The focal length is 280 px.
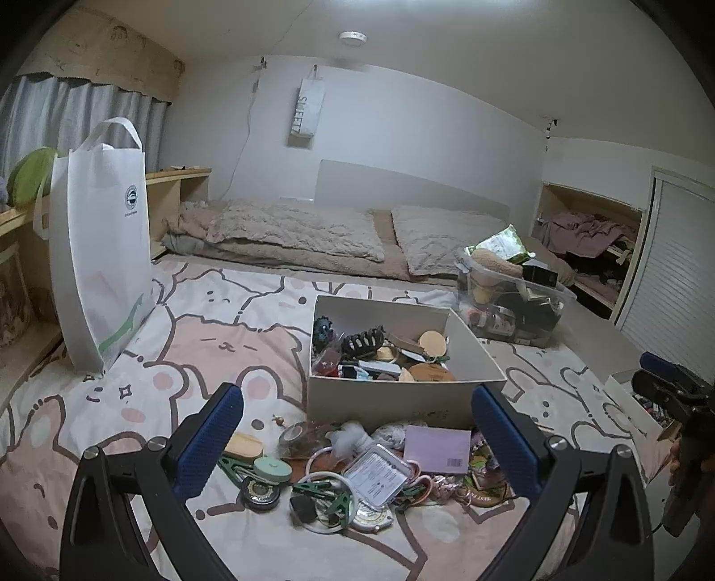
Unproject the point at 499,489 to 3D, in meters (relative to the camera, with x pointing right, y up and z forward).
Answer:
(0.217, -0.274, 0.300)

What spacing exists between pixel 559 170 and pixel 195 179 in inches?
83.77

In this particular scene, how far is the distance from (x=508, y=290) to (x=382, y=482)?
0.621 meters

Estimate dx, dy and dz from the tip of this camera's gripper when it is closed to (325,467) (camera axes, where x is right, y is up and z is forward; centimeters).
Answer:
(-3.8, -18.2, 19.2)

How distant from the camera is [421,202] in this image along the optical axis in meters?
1.374

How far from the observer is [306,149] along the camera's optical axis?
1184 millimetres

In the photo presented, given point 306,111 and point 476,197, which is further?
point 476,197

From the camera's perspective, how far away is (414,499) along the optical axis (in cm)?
28.4

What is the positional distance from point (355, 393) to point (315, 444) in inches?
3.45

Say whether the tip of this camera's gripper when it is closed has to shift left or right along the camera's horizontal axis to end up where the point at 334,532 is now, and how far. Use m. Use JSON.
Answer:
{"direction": "left", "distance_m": 0.023}

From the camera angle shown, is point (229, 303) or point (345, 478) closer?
point (345, 478)

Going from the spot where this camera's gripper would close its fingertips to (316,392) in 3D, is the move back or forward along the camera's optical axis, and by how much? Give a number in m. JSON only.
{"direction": "forward", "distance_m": 0.217}

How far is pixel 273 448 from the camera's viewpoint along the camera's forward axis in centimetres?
34.4

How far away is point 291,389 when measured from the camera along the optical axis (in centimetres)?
46.3

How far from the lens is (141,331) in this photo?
45.3cm

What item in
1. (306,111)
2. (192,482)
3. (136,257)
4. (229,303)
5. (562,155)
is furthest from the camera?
(562,155)

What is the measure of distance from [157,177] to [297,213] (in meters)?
0.576

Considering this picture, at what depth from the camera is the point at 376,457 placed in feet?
1.059

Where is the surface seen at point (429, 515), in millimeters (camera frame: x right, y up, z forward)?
(98, -273, 272)

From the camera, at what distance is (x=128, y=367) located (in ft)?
1.198

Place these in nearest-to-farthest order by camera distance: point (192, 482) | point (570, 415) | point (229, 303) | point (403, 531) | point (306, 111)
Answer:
point (192, 482), point (403, 531), point (570, 415), point (229, 303), point (306, 111)

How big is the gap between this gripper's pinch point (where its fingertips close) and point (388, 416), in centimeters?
28.0

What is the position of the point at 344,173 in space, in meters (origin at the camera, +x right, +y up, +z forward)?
(-0.049, 0.667, 1.265)

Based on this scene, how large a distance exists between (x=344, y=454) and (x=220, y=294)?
56.3 cm

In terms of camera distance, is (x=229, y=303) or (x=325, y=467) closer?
(x=325, y=467)

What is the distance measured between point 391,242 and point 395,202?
0.988 ft

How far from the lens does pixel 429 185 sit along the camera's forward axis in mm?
1342
